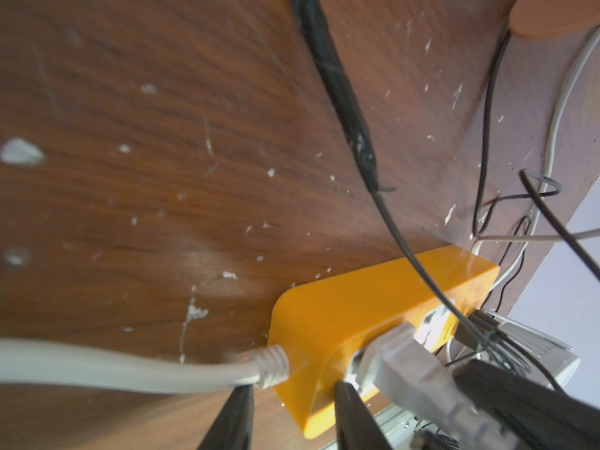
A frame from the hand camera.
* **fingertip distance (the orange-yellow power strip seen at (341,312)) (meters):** 0.030
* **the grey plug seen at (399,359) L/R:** right
